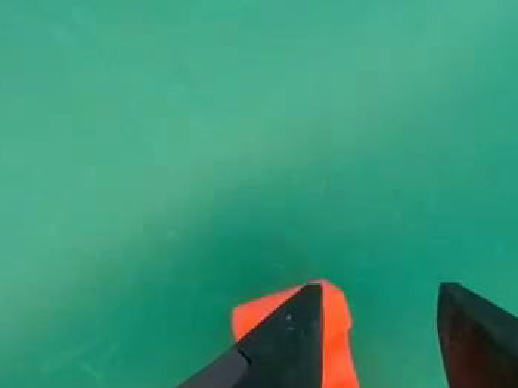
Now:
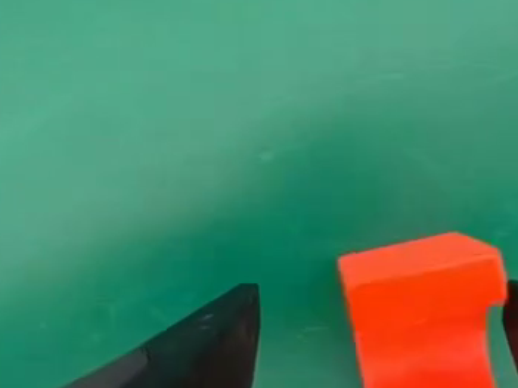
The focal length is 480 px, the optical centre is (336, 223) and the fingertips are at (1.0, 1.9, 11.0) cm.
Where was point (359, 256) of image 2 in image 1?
[247, 306]
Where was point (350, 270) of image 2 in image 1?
[238, 318]
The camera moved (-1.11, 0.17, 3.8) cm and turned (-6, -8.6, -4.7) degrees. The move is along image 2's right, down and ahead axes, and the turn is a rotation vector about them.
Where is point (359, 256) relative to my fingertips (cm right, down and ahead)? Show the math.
In image 1: (247, 306)
Lens distortion: small
Without the rotation = (247, 306) rotated by (6, 8.6, 4.7) degrees = (316, 250)
Parallax in x = 316 − 359 = -43 px
Pixels from centre = 316 − 336 = -20 px
Depth = (focal length × move right − pixels from centre × move ahead) / parallax = (480 × (-1.11) − (-20) × 3.8) / (-43) = (-532.8 − (-76)) / (-43) = -456.8 / (-43) = 10.6 cm
Right of the camera = (x − centre x) × depth / focal length = (359 − 336) × 10.6 / 480 = 0.5 cm
Down from the camera = (y − centre y) × depth / focal length = (256 − 223) × 10.6 / 480 = 0.7 cm
Offset = (right, down, depth) − fingertips = (0.5, 0.7, 10.6) − (1.0, 1.9, 11.0) = (-0.5, -1.2, -0.4) cm
Between the fingers? maybe
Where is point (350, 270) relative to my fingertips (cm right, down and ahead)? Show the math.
In image 1: (238, 318)
Lens distortion: small
Without the rotation = (238, 318) rotated by (6, 8.6, 4.7) degrees = (307, 260)
Parallax in x = 307 − 350 = -43 px
Pixels from centre = 307 − 336 = -29 px
Depth = (focal length × move right − pixels from centre × move ahead) / parallax = (480 × (-1.11) − (-29) × 3.8) / (-43) = (-532.8 − (-110.2)) / (-43) = -422.6 / (-43) = 9.8 cm
Right of the camera = (x − centre x) × depth / focal length = (350 − 336) × 9.8 / 480 = 0.3 cm
Down from the camera = (y − centre y) × depth / focal length = (270 − 223) × 9.8 / 480 = 1.0 cm
Offset = (right, down, depth) − fingertips = (0.3, 1.0, 9.8) − (1.0, 1.9, 11.0) = (-0.7, -0.9, -1.2) cm
Between the fingers? maybe
